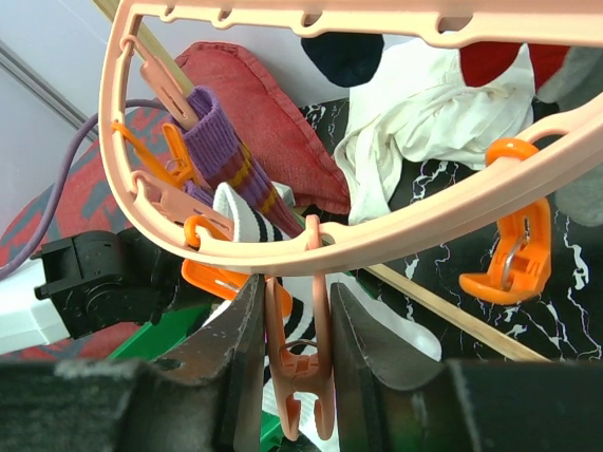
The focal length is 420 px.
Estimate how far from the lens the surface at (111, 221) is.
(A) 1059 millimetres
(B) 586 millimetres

B

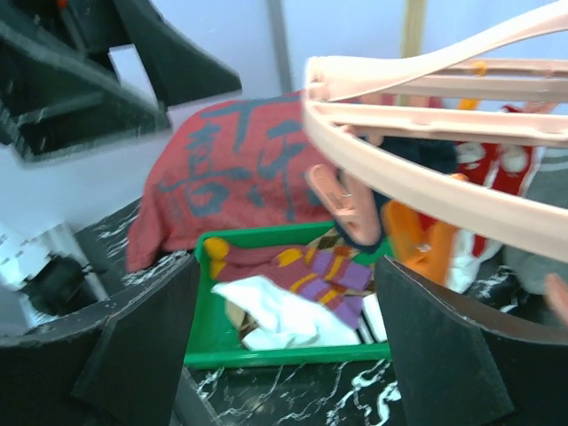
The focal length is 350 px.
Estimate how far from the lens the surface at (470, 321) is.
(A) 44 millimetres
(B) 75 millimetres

B

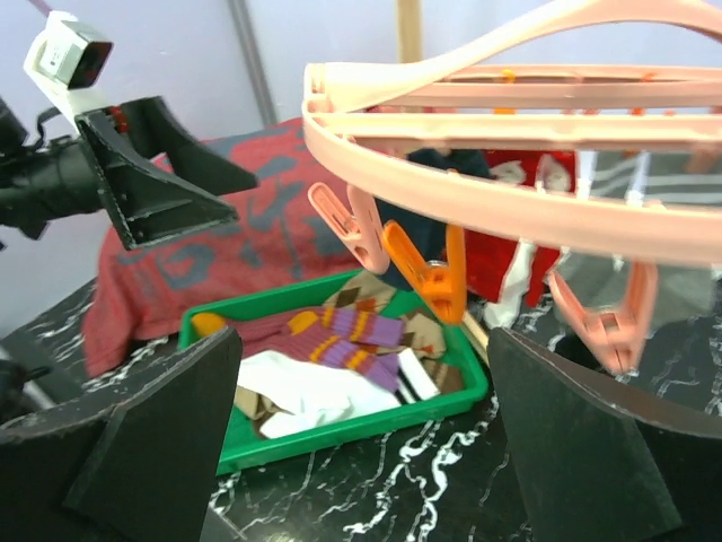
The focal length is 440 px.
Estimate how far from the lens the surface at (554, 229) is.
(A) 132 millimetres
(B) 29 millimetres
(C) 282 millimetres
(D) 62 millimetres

A

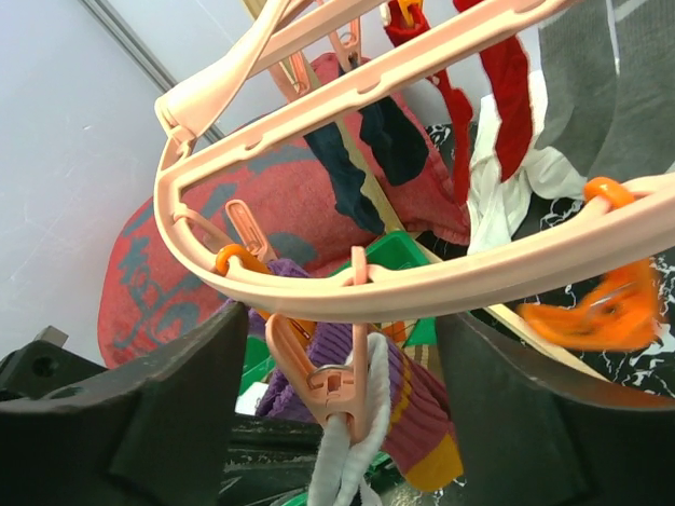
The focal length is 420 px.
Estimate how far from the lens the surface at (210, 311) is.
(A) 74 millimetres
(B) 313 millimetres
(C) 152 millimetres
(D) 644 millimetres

D

